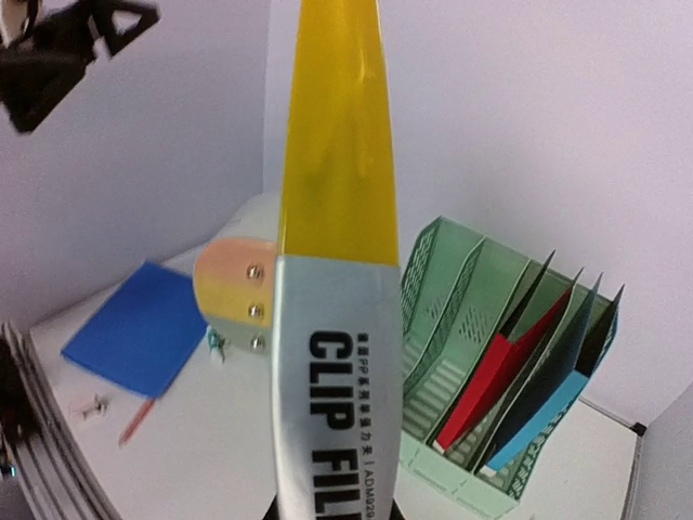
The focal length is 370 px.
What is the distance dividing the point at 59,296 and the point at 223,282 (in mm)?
445

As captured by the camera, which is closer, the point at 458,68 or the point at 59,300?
the point at 458,68

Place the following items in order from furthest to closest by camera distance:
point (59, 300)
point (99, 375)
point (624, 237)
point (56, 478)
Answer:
point (59, 300), point (99, 375), point (624, 237), point (56, 478)

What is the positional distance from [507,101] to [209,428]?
722mm

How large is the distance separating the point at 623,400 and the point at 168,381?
0.892 metres

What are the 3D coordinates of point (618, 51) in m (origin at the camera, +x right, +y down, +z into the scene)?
(0.422, -0.315, 0.388)

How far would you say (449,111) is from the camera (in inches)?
24.33

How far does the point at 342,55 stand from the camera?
0.085 metres

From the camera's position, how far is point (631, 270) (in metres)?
0.507

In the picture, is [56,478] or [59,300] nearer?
[56,478]

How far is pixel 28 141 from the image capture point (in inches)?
18.86

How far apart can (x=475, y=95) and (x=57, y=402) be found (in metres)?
0.909

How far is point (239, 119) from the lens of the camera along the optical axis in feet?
2.829

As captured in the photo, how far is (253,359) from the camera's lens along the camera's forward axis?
0.651 m

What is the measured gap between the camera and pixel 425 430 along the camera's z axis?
22.21 inches

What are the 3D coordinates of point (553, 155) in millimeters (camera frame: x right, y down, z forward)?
(357, -175, 532)

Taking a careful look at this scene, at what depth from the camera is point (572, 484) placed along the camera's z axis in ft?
1.544
